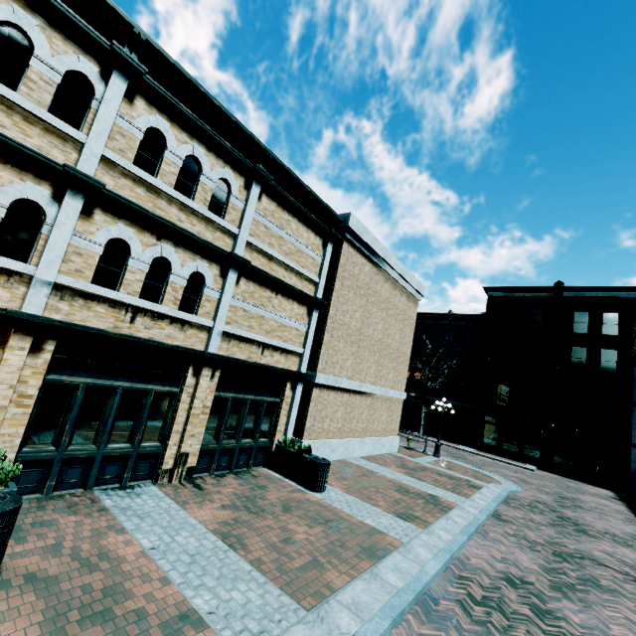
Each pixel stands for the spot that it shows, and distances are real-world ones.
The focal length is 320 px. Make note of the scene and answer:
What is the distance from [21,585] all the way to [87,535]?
1292mm

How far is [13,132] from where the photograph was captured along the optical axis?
5.61 meters

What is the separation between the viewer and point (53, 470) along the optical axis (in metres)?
6.40

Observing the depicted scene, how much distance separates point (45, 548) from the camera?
4.89m

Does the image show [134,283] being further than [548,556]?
No

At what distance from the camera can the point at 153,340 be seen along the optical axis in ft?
24.5

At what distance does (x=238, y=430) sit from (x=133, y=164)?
780cm

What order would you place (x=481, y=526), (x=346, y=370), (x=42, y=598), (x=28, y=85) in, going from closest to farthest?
(x=42, y=598), (x=28, y=85), (x=481, y=526), (x=346, y=370)

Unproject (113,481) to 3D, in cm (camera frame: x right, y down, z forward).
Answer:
(-471, 377, 733)

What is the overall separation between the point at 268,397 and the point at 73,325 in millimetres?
6257

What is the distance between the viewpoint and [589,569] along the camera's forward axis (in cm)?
855

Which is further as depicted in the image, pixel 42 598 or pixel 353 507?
pixel 353 507

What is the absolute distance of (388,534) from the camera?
25.5ft

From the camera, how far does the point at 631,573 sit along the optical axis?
8875mm

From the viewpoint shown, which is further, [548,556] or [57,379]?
[548,556]

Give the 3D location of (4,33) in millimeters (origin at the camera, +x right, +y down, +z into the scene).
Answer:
(-5500, -4994, 5578)

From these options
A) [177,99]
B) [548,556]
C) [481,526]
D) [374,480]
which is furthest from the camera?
[374,480]

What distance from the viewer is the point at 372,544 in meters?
7.17

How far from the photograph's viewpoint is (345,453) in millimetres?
14594

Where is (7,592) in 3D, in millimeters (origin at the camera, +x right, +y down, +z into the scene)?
(-3891, 3443, 3984)

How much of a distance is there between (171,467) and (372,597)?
18.2 feet

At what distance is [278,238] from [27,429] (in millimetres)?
7907

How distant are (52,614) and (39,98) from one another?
8088mm
